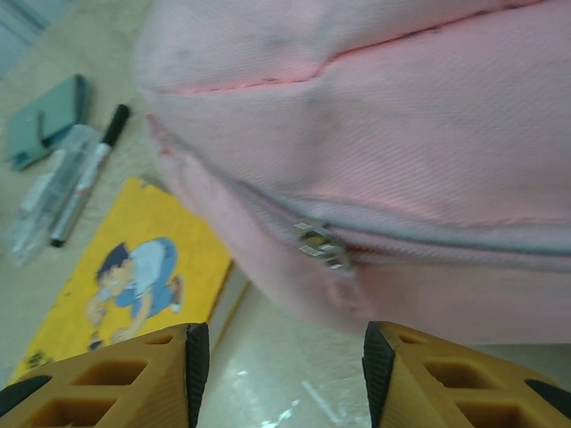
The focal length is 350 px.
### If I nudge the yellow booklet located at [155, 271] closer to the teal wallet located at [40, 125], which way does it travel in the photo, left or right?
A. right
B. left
B.

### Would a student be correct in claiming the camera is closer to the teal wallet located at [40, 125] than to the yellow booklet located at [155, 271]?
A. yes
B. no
B.

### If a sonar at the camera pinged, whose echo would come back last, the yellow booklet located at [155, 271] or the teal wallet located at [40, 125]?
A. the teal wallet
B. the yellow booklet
A.

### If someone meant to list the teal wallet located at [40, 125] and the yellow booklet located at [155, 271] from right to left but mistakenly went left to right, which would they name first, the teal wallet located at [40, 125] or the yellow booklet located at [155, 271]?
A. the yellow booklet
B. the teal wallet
B.

